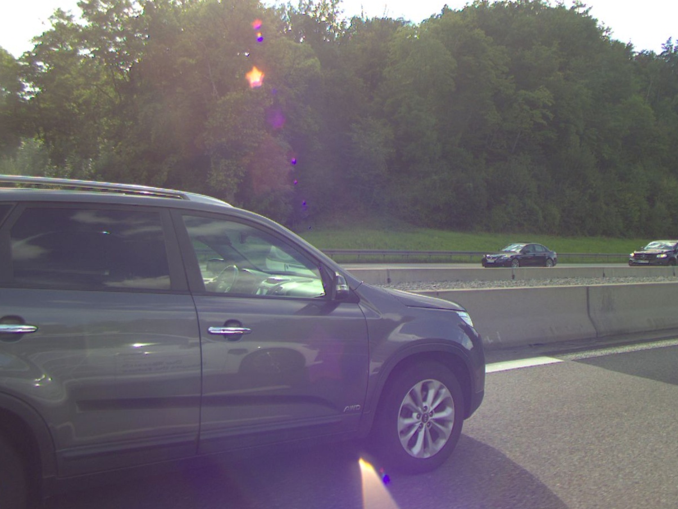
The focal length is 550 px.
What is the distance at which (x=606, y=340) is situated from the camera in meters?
8.82

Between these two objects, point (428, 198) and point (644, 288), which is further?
point (428, 198)

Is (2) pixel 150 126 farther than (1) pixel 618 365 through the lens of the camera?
Yes

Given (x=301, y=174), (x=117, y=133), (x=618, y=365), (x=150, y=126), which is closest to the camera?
(x=618, y=365)

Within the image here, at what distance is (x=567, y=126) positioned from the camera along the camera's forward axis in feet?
260

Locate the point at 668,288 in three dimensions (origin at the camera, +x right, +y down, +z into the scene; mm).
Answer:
(6560, 649, 11378)

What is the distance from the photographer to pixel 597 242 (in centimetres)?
6124

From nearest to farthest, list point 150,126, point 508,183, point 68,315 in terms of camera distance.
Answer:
1. point 68,315
2. point 150,126
3. point 508,183

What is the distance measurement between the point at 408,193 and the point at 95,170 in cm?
3372

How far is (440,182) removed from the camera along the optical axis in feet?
198

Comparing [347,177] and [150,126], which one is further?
[347,177]

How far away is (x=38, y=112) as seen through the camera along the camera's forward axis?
50542 mm

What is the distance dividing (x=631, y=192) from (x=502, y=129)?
23554 millimetres

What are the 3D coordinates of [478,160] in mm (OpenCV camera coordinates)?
(16044, -10429, 64507)

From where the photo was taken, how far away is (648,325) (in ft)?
35.0

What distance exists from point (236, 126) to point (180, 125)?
574 cm

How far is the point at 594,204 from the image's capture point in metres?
73.3

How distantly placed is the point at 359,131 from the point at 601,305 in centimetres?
4925

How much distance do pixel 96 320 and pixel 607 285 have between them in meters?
9.74

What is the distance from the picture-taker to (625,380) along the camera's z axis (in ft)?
20.6

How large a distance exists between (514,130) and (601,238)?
21140 mm

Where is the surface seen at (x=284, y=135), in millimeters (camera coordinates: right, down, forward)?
(-4963, -10377, 49695)

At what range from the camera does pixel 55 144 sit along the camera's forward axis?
142ft
